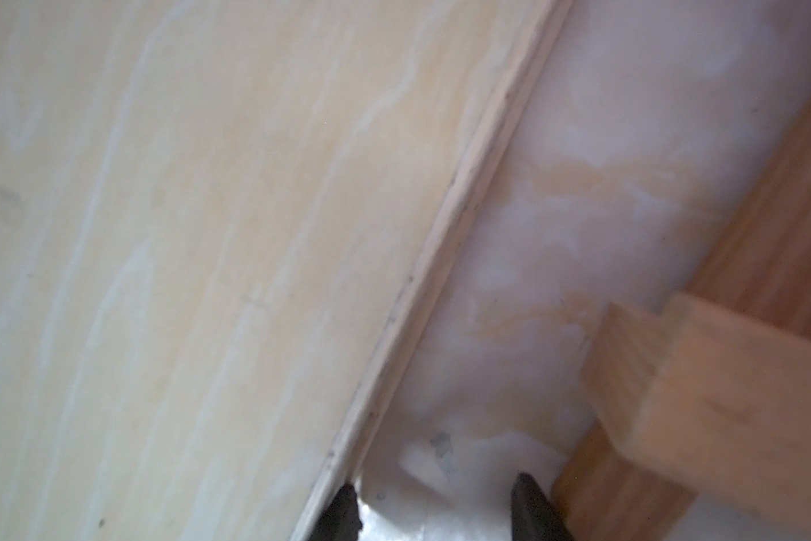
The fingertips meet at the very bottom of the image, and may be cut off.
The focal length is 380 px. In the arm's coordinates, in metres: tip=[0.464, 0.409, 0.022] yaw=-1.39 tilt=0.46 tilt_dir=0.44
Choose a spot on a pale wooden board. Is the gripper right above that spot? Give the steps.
Pale wooden board: pixel (173, 150)
Where the gripper would land: (431, 495)
Gap right in the image ≈ -0.065 m
Gap up in the image ≈ 0.083 m
Image right, in the arm's axes = (cos(yaw), sin(yaw)) = (cos(-1.39), sin(-1.39)) = (0.180, -0.984)
Image up, in the arm's axes = (-sin(yaw), cos(yaw)) = (0.984, 0.180)
Move = gap right × image right + gap up × image up = -0.065 × (0.180, -0.984) + 0.083 × (0.984, 0.180) = (0.070, 0.079) m
Target = tip + move = (0.464, 0.409) + (0.070, 0.079) = (0.534, 0.488) m
Length of the move = √(0.070² + 0.079²) = 0.106 m
Lined up (within 0.02 m)? 0.106 ≥ 0.02, so no
